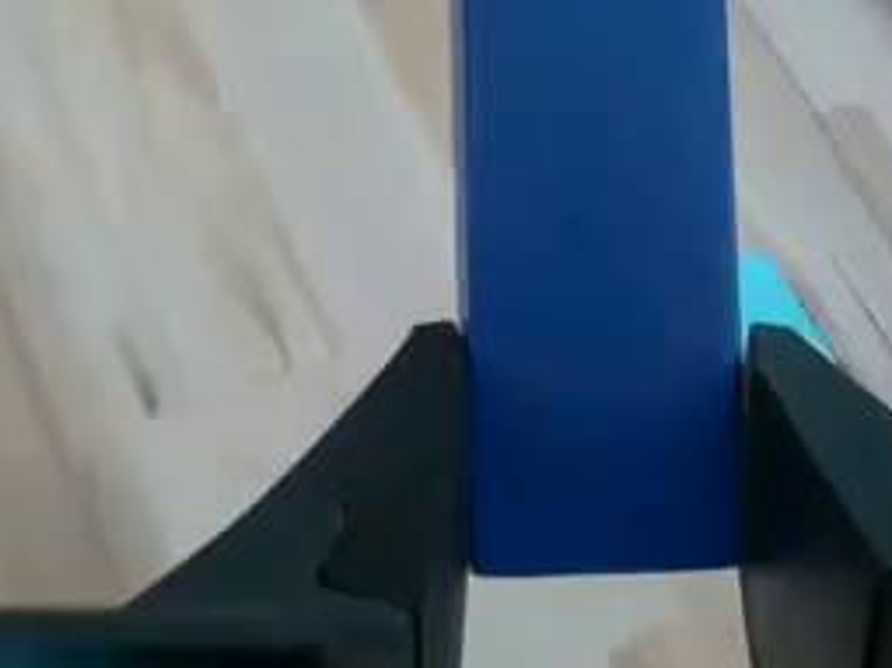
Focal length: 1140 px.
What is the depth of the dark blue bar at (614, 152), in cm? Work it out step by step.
Real span ~ 2.4 cm
Edges: (459, 159), (728, 148)
Apparent span = sqrt((728 - 459)**2 + (159 - 148)**2) = 269 px
Distance = focal length * real span / apparent span = 1140 * 2.4 / 269 = 10.2 cm
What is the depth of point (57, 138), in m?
0.207
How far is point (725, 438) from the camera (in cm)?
8.4
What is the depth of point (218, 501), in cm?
18.6
